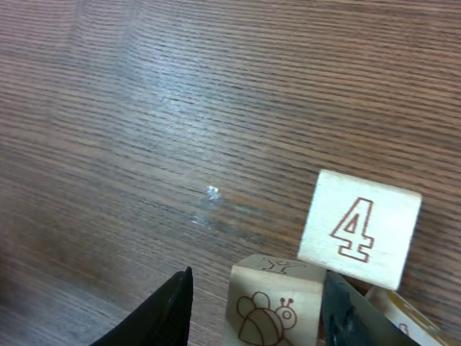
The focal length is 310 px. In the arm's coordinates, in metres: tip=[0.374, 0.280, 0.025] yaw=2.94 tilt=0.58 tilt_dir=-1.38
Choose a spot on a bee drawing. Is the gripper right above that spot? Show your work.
Bee drawing: at (265, 323)
Spot straight below the gripper: (258, 285)
Offset right in the picture ≈ 0.002 m
Offset up in the picture ≈ -0.012 m
Picture right, in the arm's axes = (cos(yaw), sin(yaw)) = (cos(2.94), sin(2.94)) = (-0.980, 0.200)
Picture up, in the arm's axes = (-sin(yaw), cos(yaw)) = (-0.200, -0.980)
Move = offset right × picture right + offset up × picture up = 0.002 × (-0.980, 0.200) + (-0.012) × (-0.200, -0.980) = (0.000, 0.012) m
New position = tip + move = (0.374, 0.280) + (0.000, 0.012) = (0.374, 0.292) m
Length of the move = √(0.000² + 0.012²) = 0.012 m
Lined up (within 0.02 m)? 0.012 < 0.02, so yes
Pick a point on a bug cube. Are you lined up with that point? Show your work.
Bug cube: at (276, 284)
Spot straight below the gripper: (258, 285)
Offset right in the picture ≈ 0.005 m
Offset up in the picture ≈ 0.000 m
Picture right, in the arm's axes = (cos(yaw), sin(yaw)) = (cos(2.94), sin(2.94)) = (-0.980, 0.200)
Picture up, in the arm's axes = (-sin(yaw), cos(yaw)) = (-0.200, -0.980)
Move = offset right × picture right + offset up × picture up = 0.005 × (-0.980, 0.200) + 0.000 × (-0.200, -0.980) = (-0.005, 0.001) m
New position = tip + move = (0.374, 0.280) + (-0.005, 0.001) = (0.369, 0.281) m
Length of the move = √((-0.005)² + 0.001²) = 0.005 m
Lined up (within 0.02 m)? 0.005 < 0.02, so yes
